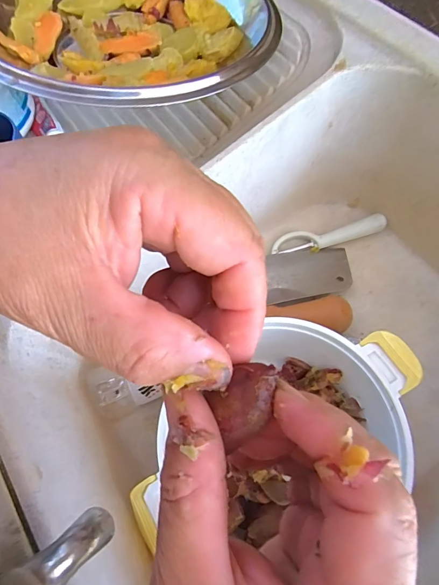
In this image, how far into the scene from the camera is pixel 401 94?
0.385 metres

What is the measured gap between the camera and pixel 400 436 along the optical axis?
0.320 m

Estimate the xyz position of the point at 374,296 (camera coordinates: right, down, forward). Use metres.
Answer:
(0.202, 0.005, 0.484)

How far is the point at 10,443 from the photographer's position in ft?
0.769

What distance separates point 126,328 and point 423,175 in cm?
47.3

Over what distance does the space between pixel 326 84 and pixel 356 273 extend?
233 millimetres

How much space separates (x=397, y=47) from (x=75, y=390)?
471 millimetres

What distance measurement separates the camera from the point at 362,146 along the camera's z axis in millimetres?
451

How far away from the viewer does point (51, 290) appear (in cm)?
9.7

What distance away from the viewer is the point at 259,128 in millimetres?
368

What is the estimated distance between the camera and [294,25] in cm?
43.1

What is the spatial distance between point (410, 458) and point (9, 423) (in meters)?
0.307

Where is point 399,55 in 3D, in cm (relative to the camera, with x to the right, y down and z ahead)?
(17.7, -23.2, 36.3)

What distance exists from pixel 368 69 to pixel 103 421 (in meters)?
0.447

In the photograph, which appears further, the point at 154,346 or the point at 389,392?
the point at 389,392

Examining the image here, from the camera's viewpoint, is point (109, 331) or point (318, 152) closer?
point (109, 331)

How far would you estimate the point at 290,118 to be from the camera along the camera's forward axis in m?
0.375

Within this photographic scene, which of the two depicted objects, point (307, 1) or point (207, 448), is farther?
point (307, 1)

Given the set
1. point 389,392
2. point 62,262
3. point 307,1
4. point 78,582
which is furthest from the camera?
point 307,1

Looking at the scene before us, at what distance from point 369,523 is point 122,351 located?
73 millimetres

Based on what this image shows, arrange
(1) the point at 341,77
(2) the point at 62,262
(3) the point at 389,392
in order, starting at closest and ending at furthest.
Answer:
(2) the point at 62,262 < (3) the point at 389,392 < (1) the point at 341,77

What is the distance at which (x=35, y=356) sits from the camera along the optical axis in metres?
0.338

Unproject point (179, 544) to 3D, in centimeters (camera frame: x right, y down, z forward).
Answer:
(-1.1, 7.0, 10.2)
